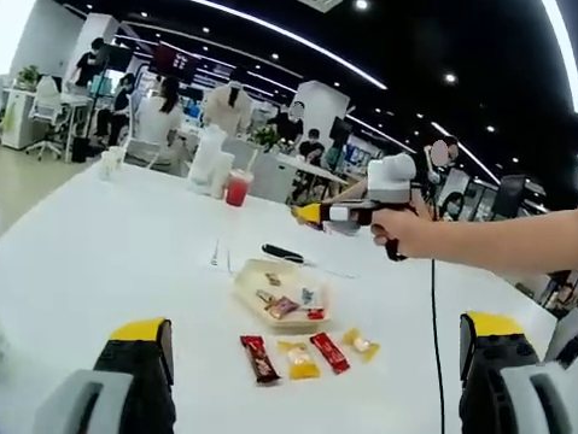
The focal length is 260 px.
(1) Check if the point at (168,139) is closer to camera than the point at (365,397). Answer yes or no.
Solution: No
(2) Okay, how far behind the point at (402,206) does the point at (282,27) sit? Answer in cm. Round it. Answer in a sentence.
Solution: The point at (282,27) is 263 cm farther back.
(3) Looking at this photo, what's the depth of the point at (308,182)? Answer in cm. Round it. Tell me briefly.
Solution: Maybe 424 cm.
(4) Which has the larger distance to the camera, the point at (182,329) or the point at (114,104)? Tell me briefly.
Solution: Probably the point at (114,104).
